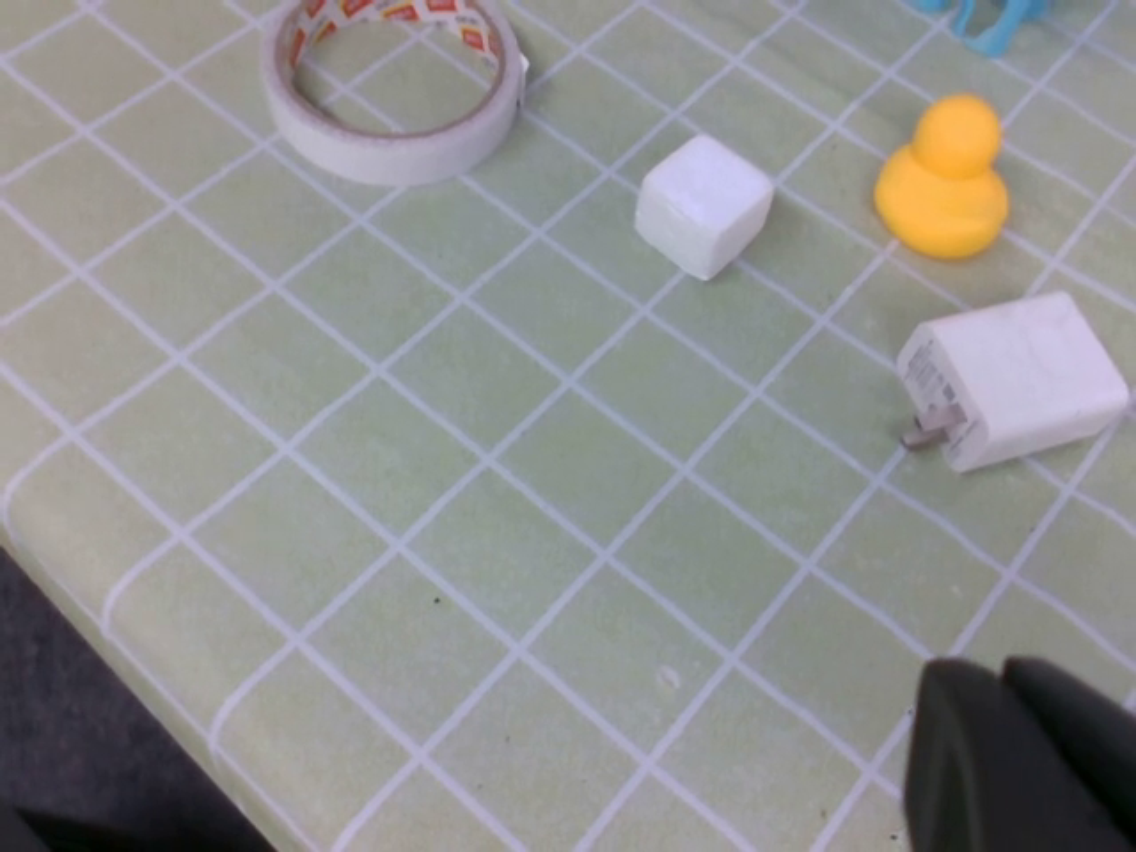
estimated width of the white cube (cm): 4.4
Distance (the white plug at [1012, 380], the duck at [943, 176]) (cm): 8.7
